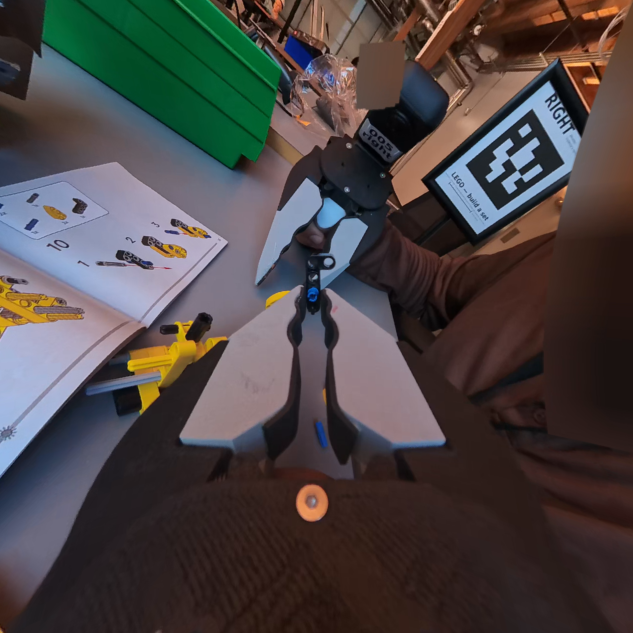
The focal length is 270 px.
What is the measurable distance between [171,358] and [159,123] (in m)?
0.309

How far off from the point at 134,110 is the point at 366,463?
1.254ft

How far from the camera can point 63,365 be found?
9.8 cm

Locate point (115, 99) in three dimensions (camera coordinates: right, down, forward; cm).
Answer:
(-20.1, -21.8, 26.8)

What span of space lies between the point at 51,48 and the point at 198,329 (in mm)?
348

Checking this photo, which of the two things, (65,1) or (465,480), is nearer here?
(465,480)

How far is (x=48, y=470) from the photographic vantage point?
0.099 metres

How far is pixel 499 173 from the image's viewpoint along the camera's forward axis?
661 mm

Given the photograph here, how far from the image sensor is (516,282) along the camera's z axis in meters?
0.311

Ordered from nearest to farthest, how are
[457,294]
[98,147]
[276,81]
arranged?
[98,147] < [457,294] < [276,81]

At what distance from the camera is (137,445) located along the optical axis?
0.206 feet

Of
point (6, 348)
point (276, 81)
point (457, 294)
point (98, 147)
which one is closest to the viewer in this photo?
point (6, 348)

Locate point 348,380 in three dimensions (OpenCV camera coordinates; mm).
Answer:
(9, 19, 80)

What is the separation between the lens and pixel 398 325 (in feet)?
1.549

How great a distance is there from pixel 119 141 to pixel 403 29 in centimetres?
626.8

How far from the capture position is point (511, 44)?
431.0 centimetres

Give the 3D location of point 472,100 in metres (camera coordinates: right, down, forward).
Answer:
(2.773, -3.825, 4.771)

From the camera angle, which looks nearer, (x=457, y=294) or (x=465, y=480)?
(x=465, y=480)

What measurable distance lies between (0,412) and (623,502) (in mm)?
311

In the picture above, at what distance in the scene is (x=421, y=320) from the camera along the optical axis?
461 millimetres

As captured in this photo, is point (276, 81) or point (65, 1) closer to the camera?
point (65, 1)

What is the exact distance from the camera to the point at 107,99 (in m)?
0.258

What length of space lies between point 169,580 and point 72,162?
255mm
